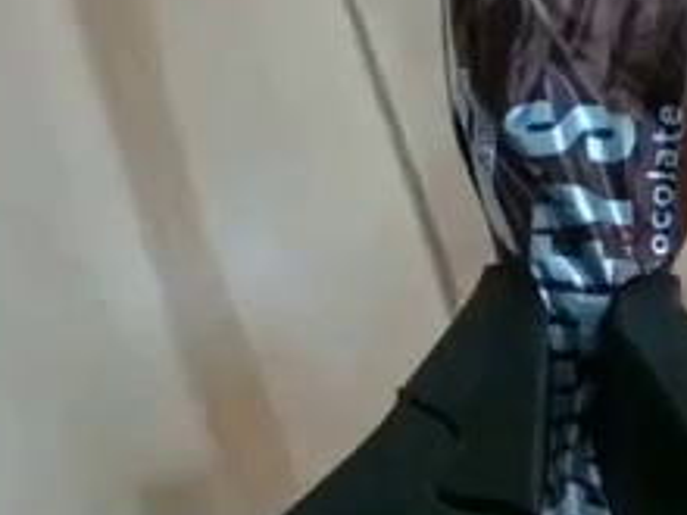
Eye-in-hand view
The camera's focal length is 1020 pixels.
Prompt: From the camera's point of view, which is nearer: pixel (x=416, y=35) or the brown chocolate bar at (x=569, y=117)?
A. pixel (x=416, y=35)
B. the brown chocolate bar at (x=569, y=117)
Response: B.

